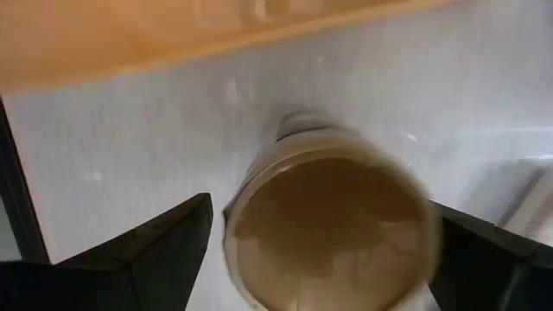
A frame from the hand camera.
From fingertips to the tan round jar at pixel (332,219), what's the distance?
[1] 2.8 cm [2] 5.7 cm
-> 1
